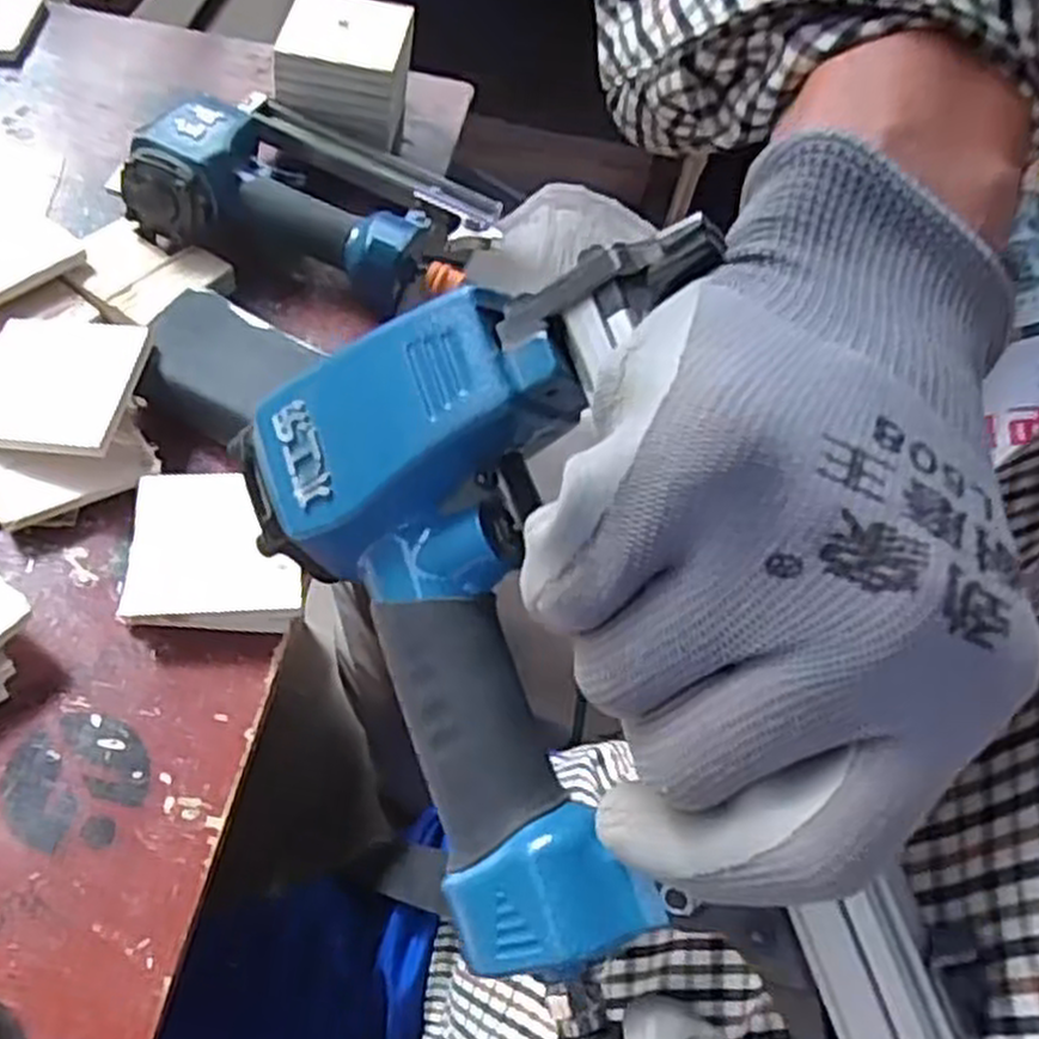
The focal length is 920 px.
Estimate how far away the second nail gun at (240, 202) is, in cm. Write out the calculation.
Edges: (136, 130), (481, 244)
Physical size ≈ 24.8 cm
Size in pixels = sqrt((481 - 136)^2 + (244 - 130)^2) = 363 px
Depth = focal length * physical size / size in pixels = 920 * 24.8 / 363 = 62.9 cm
